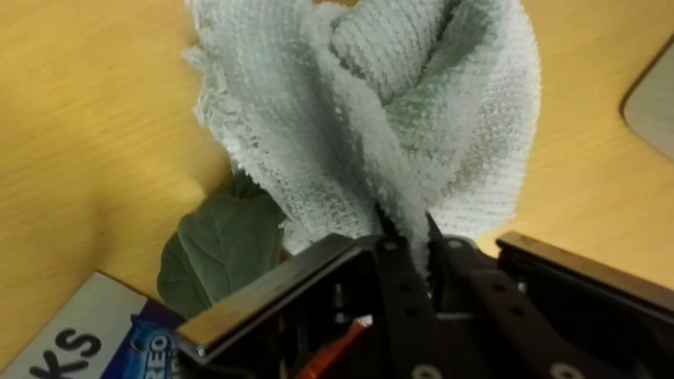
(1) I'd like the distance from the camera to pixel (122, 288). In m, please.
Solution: Approximately 0.266m
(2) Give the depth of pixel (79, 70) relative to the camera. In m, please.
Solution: Approximately 0.216m
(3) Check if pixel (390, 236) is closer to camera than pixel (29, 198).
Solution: Yes
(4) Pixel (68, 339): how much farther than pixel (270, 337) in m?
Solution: Approximately 0.135m
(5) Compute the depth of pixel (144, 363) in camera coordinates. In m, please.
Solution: Approximately 0.237m
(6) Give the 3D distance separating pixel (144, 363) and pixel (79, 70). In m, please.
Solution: Approximately 0.177m
